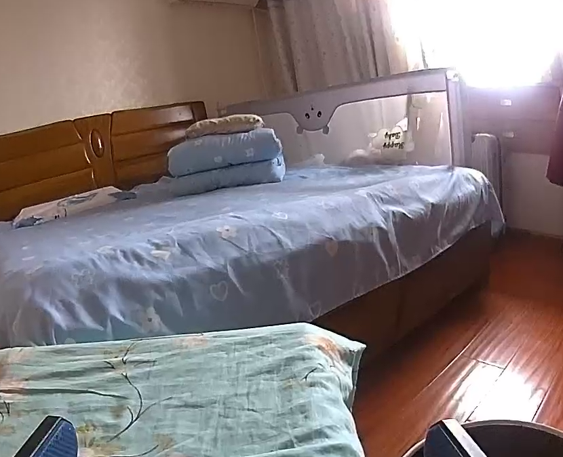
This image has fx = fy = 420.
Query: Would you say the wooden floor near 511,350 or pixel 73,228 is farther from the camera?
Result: pixel 73,228
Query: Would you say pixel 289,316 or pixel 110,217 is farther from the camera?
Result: pixel 110,217
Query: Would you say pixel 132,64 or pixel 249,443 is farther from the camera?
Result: pixel 132,64
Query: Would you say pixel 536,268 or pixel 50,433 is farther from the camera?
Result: pixel 536,268
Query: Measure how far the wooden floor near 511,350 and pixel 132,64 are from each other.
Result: 2.90 m
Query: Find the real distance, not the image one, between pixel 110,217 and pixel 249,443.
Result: 1.43 m
